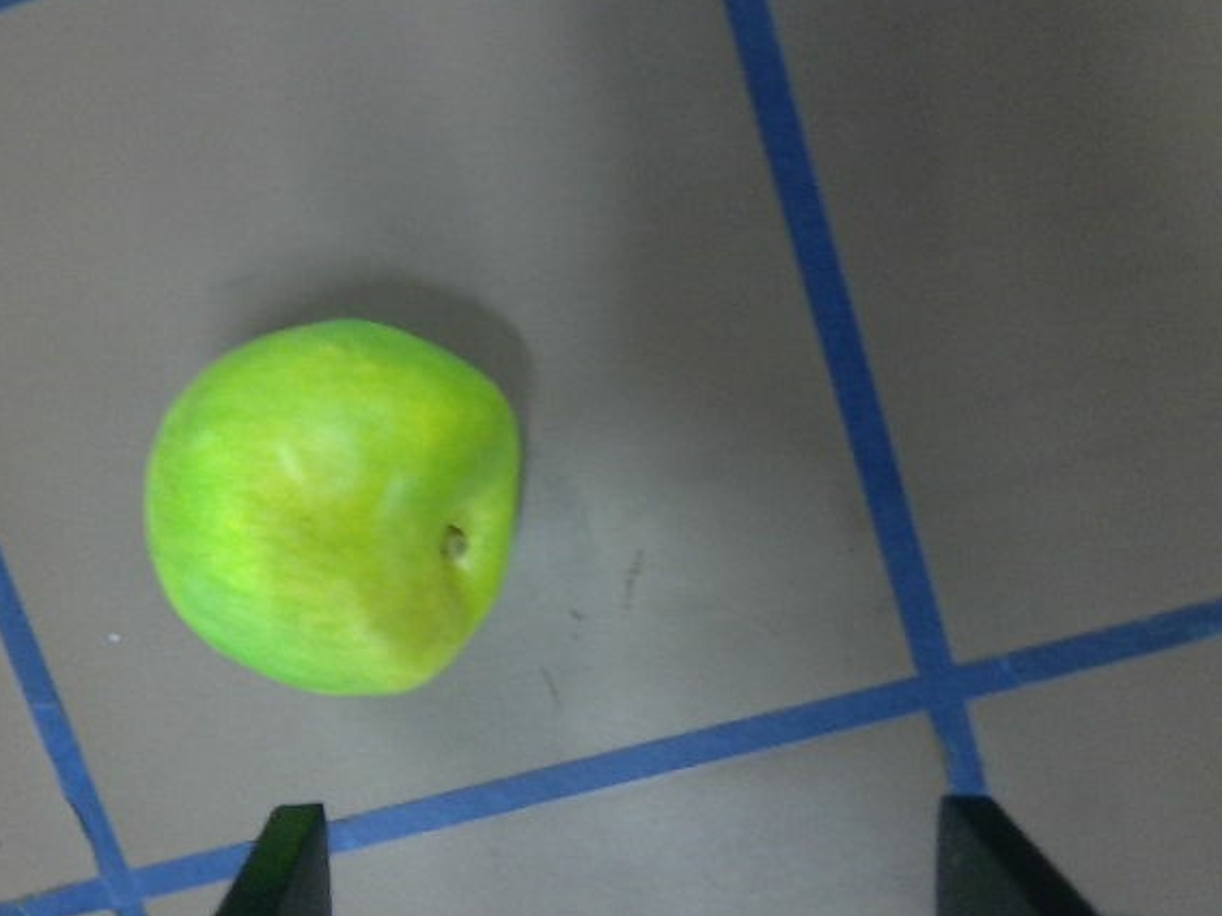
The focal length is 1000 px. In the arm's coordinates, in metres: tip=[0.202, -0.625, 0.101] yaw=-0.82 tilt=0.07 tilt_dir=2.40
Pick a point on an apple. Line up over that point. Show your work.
Apple: at (335, 468)
Spot straight below the gripper: (625, 625)
Gap right in the image ≈ -0.059 m
Gap up in the image ≈ 0.051 m
Image right, in the arm's axes = (cos(yaw), sin(yaw)) = (cos(-0.82), sin(-0.82)) = (0.682, -0.731)
Image up, in the arm's axes = (-sin(yaw), cos(yaw)) = (0.731, 0.682)
Move = gap right × image right + gap up × image up = -0.059 × (0.682, -0.731) + 0.051 × (0.731, 0.682) = (-0.003, 0.078) m
Goal = tip + move = (0.202, -0.625) + (-0.003, 0.078) = (0.199, -0.547) m
Distance to move = √((-0.003)² + 0.078²) = 0.078 m
Lined up before the move (within 0.02 m)? 0.078 ≥ 0.02, so no
